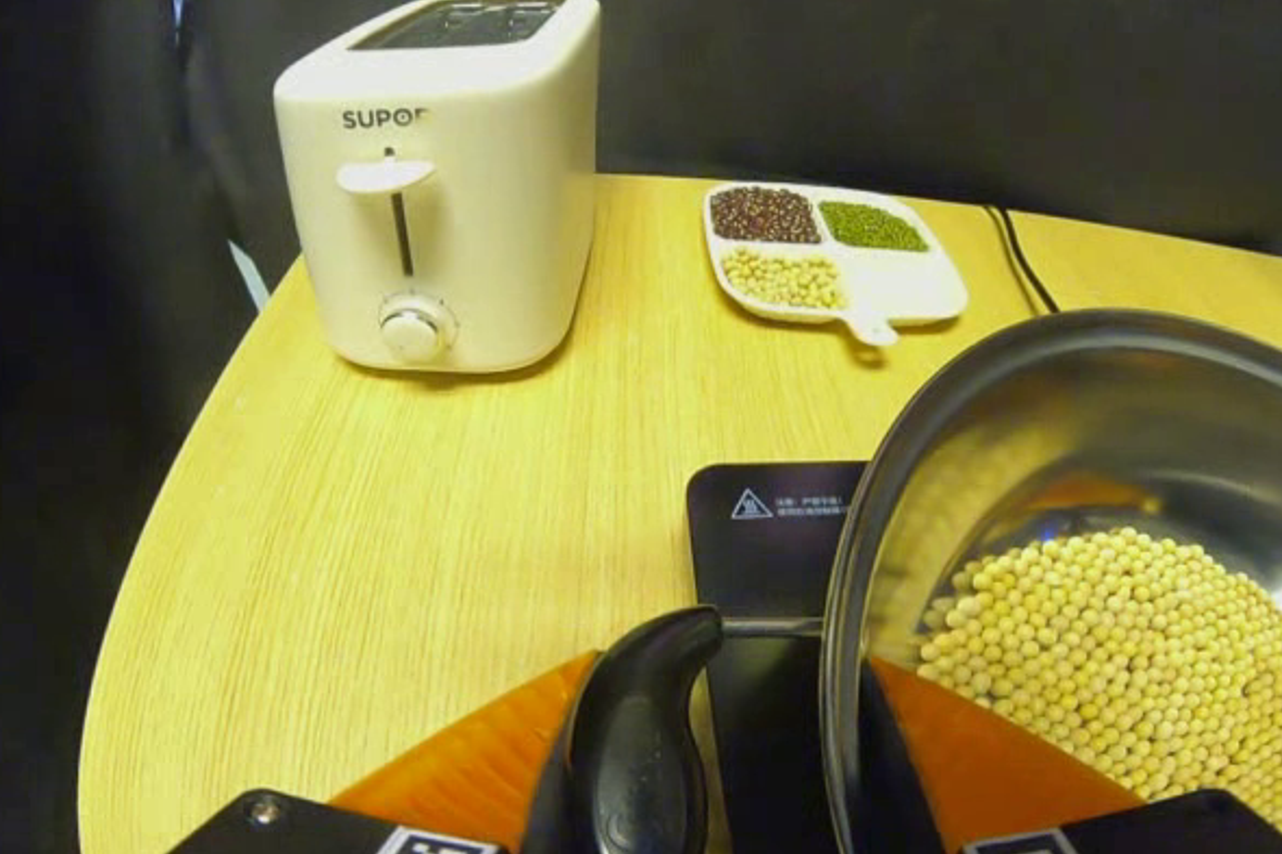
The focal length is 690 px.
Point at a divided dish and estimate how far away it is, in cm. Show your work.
Pixel: (828, 253)
Opposite edges: (704, 224), (968, 297)
Size in pixels = √((968 - 704)² + (297 - 224)²) = 274 px
True size ≈ 17.1 cm
Depth = focal length × true size / size in pixels = 690 × 17.1 / 274 = 43.1 cm
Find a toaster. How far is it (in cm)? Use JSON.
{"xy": [446, 179], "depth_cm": 23.3}
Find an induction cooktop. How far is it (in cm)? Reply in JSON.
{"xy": [776, 537], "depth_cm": 21.5}
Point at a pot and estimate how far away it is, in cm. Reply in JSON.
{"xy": [1189, 453], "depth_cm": 20.8}
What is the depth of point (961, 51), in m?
0.445
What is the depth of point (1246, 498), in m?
0.207
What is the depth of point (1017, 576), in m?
0.193
